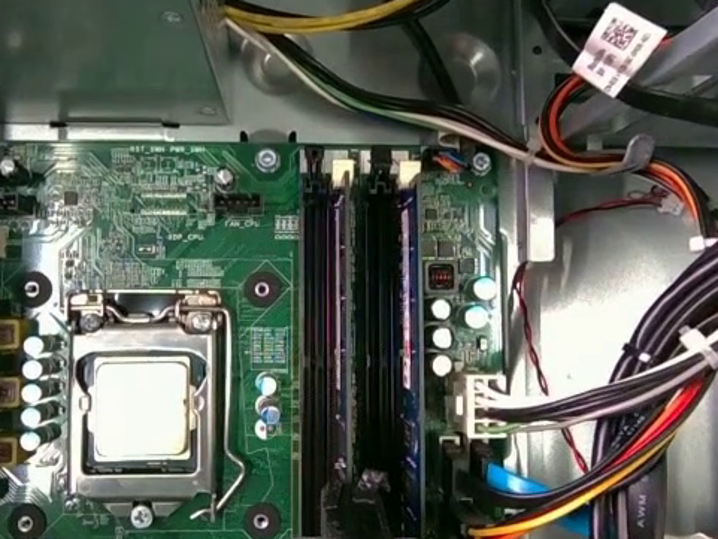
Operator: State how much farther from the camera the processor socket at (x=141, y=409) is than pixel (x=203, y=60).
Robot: Approximately 27 millimetres.
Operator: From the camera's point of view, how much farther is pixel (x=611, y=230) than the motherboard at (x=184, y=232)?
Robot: Something like 34 millimetres.
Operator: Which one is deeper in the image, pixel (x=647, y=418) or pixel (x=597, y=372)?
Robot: Pixel (x=597, y=372) is more distant.
